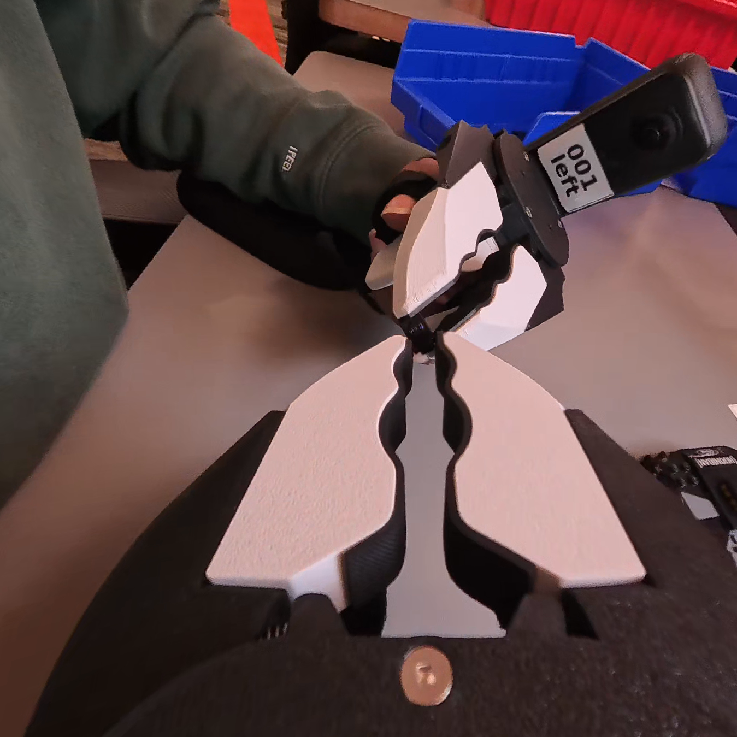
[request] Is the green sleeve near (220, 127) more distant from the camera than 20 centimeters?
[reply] yes
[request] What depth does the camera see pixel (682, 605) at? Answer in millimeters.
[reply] ~55 millimeters
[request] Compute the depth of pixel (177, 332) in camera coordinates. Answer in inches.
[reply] ~11.2 inches
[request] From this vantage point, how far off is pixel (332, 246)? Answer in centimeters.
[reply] ~32.9 centimeters
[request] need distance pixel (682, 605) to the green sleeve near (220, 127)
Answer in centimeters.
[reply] ~36.1 centimeters
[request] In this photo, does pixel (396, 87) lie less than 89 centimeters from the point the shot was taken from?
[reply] yes
